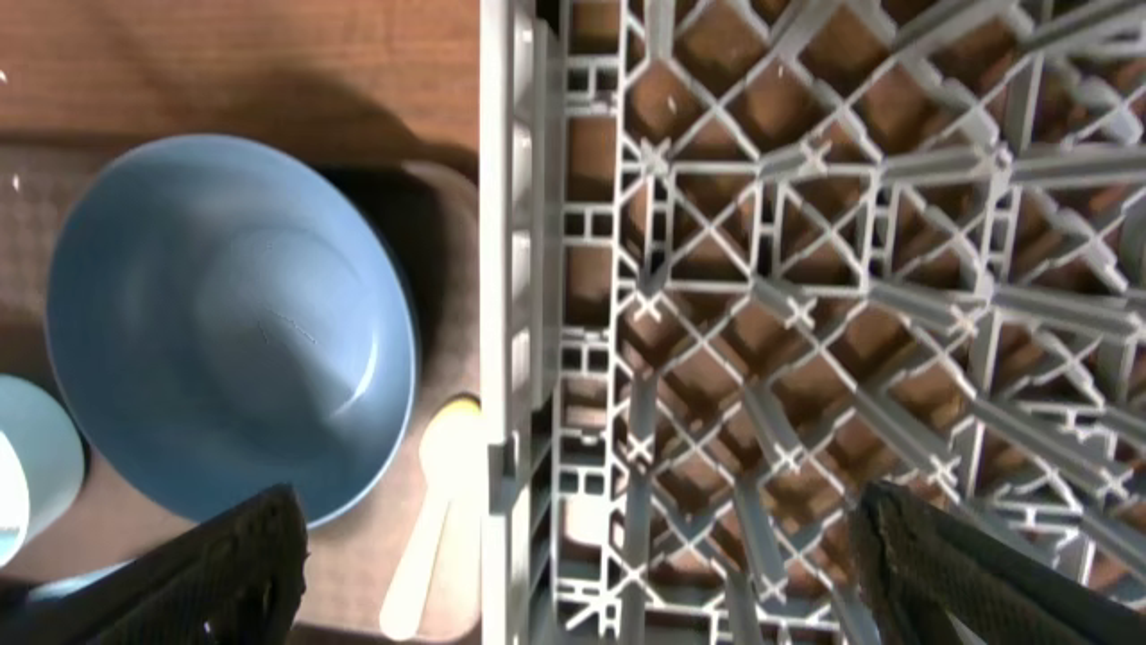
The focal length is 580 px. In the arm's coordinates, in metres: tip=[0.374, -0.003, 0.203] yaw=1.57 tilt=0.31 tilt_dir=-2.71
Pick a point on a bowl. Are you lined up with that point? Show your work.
Bowl: pixel (233, 337)
Going straight down, the gripper lands at: (623, 332)
Error right in the picture ≈ -0.224 m
Error up in the picture ≈ -0.010 m
Picture right, in the arm's axes = (cos(yaw), sin(yaw)) = (cos(1.57), sin(1.57)) = (0.001, 1.000)
Picture up, in the arm's axes = (-sin(yaw), cos(yaw)) = (-1.000, 0.001)
Move = error right · picture right + error up · picture up = -0.224 · (0.001, 1.000) + (-0.010) · (-1.000, 0.001) = (0.010, -0.224) m
New position = tip + move = (0.374, -0.003) + (0.010, -0.224) = (0.384, -0.227) m
Length of the move = √(0.010² + (-0.224)²) = 0.224 m
Lined up (within 0.02 m)? 0.224 ≥ 0.02, so no
